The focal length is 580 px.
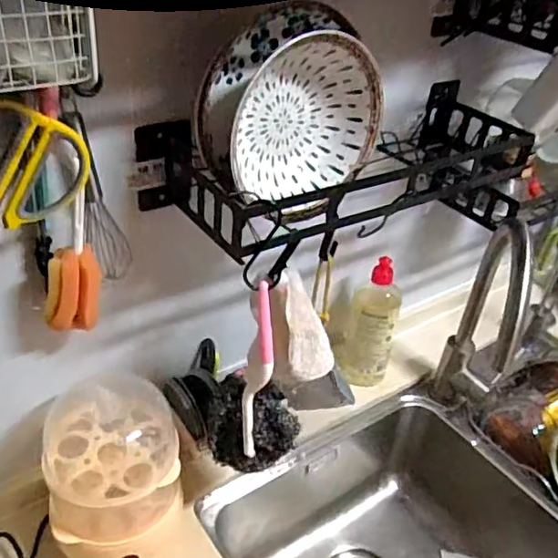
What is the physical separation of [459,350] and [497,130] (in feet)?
1.096

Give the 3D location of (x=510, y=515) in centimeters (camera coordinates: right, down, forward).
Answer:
(34.1, 34.9, 85.6)

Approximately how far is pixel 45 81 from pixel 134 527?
0.483 metres

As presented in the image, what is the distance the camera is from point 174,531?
657mm

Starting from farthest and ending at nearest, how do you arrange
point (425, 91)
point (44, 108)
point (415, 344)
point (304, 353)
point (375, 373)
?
point (415, 344) → point (375, 373) → point (425, 91) → point (304, 353) → point (44, 108)

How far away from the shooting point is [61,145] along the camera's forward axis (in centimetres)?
48.2

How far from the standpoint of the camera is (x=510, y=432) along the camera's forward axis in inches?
36.78

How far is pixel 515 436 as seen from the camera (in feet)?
3.042

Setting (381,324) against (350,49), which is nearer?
(350,49)

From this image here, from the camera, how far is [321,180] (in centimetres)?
60.2

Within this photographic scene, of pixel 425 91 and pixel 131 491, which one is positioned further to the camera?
pixel 425 91

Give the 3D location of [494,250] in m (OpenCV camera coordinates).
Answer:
(0.292, -0.039, 0.785)

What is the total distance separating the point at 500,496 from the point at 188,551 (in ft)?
1.559

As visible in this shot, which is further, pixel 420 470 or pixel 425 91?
pixel 420 470

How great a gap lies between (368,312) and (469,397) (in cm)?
21.9

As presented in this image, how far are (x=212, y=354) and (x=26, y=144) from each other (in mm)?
381

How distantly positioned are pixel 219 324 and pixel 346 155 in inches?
11.16

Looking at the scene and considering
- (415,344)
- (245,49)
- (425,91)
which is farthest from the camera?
(415,344)

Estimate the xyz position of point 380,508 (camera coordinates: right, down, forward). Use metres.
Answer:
(0.169, 0.382, 0.966)

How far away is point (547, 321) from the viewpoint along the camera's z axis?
40.84 inches

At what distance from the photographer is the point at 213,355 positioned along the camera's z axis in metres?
0.760

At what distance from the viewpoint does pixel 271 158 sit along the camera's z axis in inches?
22.91

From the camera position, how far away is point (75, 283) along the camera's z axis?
21.53 inches
